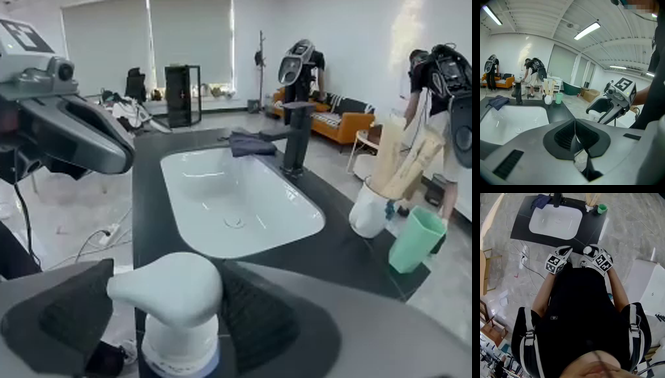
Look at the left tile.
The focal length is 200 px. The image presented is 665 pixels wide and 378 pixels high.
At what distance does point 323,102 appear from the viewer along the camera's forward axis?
330.9cm

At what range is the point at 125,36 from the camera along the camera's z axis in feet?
8.739

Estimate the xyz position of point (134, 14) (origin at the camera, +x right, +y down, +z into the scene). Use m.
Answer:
(-1.704, -3.347, 2.537)

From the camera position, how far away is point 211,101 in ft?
12.814

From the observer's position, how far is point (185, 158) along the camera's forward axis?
0.634 meters

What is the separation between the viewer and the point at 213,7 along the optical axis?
120.75 inches

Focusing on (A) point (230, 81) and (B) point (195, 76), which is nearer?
(B) point (195, 76)

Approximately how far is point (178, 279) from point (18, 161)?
0.623 feet

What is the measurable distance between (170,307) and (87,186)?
2.008 m

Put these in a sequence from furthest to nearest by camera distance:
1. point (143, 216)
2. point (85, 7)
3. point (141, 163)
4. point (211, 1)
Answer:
1. point (211, 1)
2. point (85, 7)
3. point (141, 163)
4. point (143, 216)

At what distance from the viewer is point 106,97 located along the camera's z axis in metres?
2.311

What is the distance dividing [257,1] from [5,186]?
5.587m

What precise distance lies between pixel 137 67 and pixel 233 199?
12.530 feet

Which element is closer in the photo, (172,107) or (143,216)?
(143,216)

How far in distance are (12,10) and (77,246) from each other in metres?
4.849

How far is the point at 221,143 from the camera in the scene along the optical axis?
71.8cm

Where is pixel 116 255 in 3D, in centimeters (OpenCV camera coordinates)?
(-70.3, 44.1, 104.9)

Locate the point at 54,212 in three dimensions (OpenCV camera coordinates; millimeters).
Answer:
(-1471, 254, 1183)

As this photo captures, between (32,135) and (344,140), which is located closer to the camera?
(32,135)

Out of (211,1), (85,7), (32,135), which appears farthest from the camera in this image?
(211,1)

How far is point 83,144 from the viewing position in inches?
4.52

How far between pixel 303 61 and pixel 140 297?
3.594 m

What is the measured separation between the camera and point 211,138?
2.424 feet
